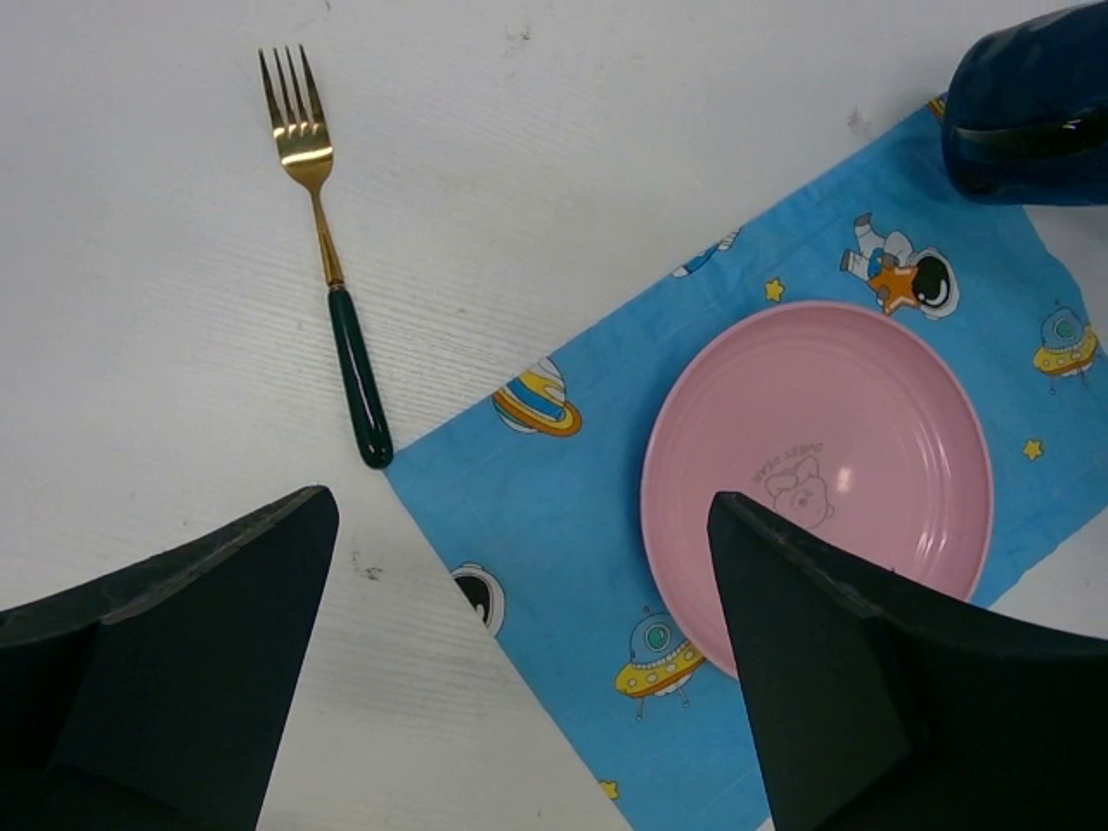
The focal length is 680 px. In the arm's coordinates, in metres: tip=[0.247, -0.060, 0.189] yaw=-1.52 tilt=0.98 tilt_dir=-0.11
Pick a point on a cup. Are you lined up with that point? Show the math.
Cup: at (1030, 104)
Spot straight below the gripper: (448, 487)
Offset right in the image ~ 0.240 m
Offset up in the image ~ 0.169 m
Image right, in the arm's axes = (cos(yaw), sin(yaw)) = (cos(-1.52), sin(-1.52)) = (0.051, -0.999)
Image up, in the arm's axes = (-sin(yaw), cos(yaw)) = (0.999, 0.051)
Move = offset right * image right + offset up * image up = 0.240 * (0.051, -0.999) + 0.169 * (0.999, 0.051) = (0.181, -0.231) m
New position = tip + move = (0.247, -0.060) + (0.181, -0.231) = (0.428, -0.291) m
Distance to move = sqrt(0.181**2 + (-0.231)**2) = 0.293 m
Lined up (within 0.02 m)? 0.293 >= 0.02, so no
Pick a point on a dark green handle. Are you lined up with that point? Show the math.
Dark green handle: at (355, 373)
Spot straight below the gripper: (448, 487)
Offset right in the image ~ -0.043 m
Offset up in the image ~ 0.052 m
Image right, in the arm's axes = (cos(yaw), sin(yaw)) = (cos(-1.52), sin(-1.52)) = (0.051, -0.999)
Image up, in the arm's axes = (-sin(yaw), cos(yaw)) = (0.999, 0.051)
Move = offset right * image right + offset up * image up = -0.043 * (0.051, -0.999) + 0.052 * (0.999, 0.051) = (0.050, 0.046) m
New position = tip + move = (0.247, -0.060) + (0.050, 0.046) = (0.297, -0.014) m
Distance to move = sqrt(0.050**2 + 0.046**2) = 0.068 m
Lined up (within 0.02 m)? 0.068 >= 0.02, so no
